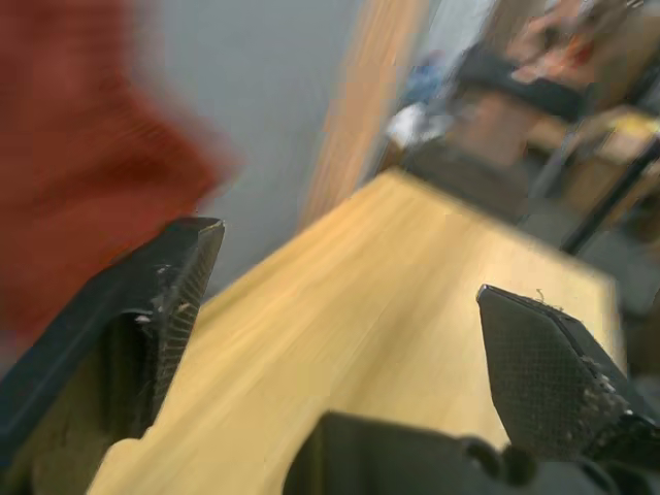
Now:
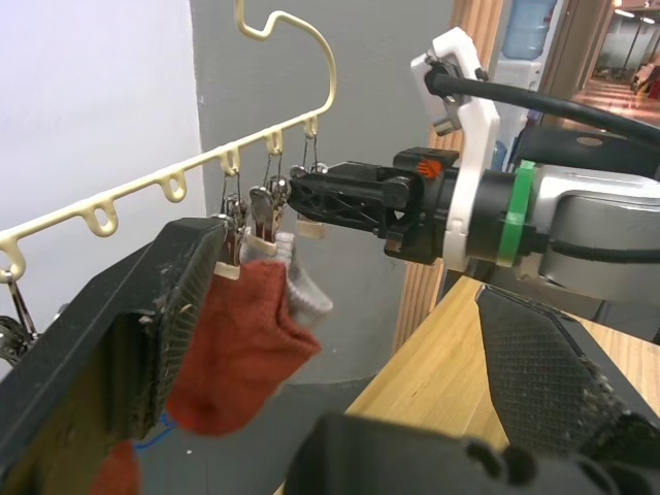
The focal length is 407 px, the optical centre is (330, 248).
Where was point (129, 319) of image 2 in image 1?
on the gripper
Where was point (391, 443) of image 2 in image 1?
on the gripper
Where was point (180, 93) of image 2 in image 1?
out of view
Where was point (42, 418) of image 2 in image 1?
on the gripper
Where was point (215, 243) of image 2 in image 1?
on the gripper
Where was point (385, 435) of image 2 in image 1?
on the gripper
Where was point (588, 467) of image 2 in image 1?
on the gripper
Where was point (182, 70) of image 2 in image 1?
out of view
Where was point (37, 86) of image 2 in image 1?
out of view
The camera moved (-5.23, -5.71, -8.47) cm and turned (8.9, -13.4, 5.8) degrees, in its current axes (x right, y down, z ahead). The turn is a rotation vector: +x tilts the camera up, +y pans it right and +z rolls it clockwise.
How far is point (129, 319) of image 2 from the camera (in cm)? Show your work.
In image 1: it moves with the camera, so can't triangulate
Depth: about 6.3 cm
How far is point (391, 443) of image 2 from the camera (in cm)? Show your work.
In image 1: it moves with the camera, so can't triangulate
Depth: about 5.2 cm
